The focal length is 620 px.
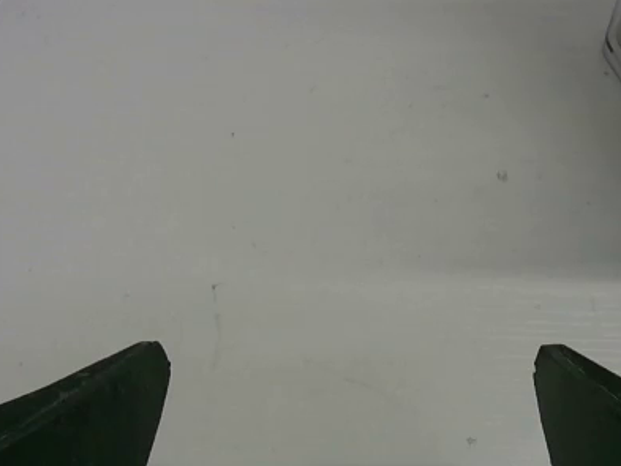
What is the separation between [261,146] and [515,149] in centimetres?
12.4

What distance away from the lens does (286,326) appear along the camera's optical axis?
248 millimetres

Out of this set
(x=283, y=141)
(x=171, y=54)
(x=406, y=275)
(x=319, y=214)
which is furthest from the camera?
(x=171, y=54)

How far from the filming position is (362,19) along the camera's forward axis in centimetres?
37.2

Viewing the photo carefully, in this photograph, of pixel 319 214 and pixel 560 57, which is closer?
pixel 319 214

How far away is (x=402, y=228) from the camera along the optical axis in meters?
0.272

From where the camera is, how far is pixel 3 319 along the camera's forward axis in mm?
266

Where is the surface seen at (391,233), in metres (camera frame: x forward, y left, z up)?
(0.271, -0.036, 0.000)

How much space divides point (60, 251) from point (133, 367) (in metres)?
0.169

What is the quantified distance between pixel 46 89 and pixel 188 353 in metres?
0.195

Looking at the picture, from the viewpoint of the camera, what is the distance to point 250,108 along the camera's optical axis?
1.090ft

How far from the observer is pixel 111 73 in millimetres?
363

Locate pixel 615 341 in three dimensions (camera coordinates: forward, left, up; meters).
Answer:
(0.225, -0.118, -0.042)

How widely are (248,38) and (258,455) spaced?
0.246m

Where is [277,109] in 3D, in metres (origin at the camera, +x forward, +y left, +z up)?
(0.330, 0.016, 0.063)

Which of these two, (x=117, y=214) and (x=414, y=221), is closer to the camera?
(x=414, y=221)

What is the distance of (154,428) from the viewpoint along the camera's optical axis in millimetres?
145

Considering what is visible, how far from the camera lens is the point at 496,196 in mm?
277

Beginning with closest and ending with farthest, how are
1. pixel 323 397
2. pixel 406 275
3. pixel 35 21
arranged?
pixel 323 397 → pixel 406 275 → pixel 35 21

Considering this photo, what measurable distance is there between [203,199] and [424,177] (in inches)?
4.08

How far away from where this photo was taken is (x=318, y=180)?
29.6 centimetres

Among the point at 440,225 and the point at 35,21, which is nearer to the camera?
the point at 440,225
